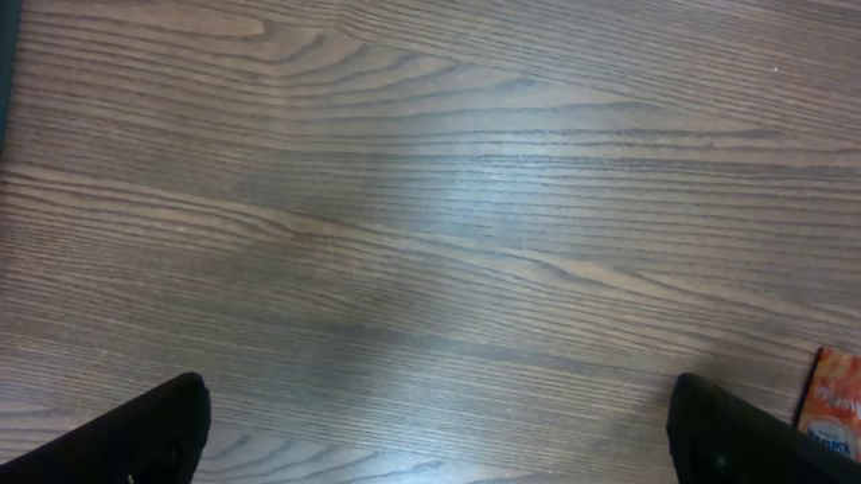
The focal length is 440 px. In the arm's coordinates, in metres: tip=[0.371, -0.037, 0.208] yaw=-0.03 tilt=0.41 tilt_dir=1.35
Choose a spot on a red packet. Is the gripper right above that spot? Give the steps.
Red packet: pixel (829, 418)
Going straight down, the gripper lands at: (405, 273)
Offset right in the picture ~ 0.307 m
Offset up in the picture ~ -0.102 m
Picture right, in the arm's axes = (cos(yaw), sin(yaw)) = (cos(-0.03), sin(-0.03)) = (1.000, -0.030)
Picture up, in the arm's axes = (-sin(yaw), cos(yaw)) = (0.030, 1.000)
Move = offset right * picture right + offset up * picture up = 0.307 * (1.000, -0.030) + (-0.102) * (0.030, 1.000) = (0.304, -0.111) m
Goal = tip + move = (0.371, -0.037) + (0.304, -0.111) = (0.675, -0.148) m
Distance to move = sqrt(0.304**2 + (-0.111)**2) = 0.324 m
Lined up (within 0.02 m)? 0.324 >= 0.02, so no
